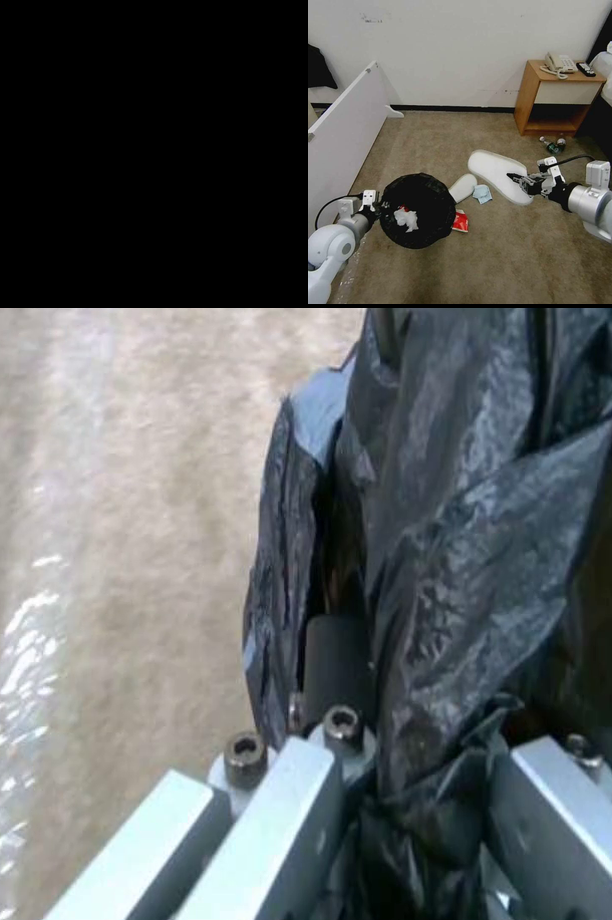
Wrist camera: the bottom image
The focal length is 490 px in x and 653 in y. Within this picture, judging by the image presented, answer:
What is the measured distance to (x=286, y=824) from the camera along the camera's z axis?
77 millimetres

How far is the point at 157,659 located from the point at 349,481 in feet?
1.054

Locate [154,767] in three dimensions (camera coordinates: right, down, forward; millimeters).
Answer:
(-114, 87, 378)

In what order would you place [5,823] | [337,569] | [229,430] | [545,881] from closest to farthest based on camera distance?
1. [545,881]
2. [337,569]
3. [5,823]
4. [229,430]

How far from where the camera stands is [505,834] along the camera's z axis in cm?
9.3

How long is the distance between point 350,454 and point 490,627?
49 millimetres

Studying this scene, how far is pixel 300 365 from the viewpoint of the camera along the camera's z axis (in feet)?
1.790

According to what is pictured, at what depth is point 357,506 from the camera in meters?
0.119

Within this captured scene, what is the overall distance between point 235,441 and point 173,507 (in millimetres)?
85

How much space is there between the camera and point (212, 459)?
48.7 centimetres

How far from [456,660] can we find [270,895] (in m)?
0.044

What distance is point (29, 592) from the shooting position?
420 millimetres

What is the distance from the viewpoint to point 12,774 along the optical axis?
368mm

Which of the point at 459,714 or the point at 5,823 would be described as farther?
the point at 5,823

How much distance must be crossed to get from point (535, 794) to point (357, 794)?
33 millimetres

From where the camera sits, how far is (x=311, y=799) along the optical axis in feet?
0.268

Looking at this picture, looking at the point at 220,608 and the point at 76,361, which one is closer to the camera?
the point at 220,608

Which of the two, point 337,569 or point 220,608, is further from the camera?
point 220,608

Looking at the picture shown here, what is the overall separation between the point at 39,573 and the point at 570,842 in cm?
44.6

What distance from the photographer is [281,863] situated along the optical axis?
72mm

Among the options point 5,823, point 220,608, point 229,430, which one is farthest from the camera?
point 229,430

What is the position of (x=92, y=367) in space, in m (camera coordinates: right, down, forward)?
(-0.221, -0.192, 0.515)

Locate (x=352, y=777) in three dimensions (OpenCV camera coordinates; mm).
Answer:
(9, 24, 96)
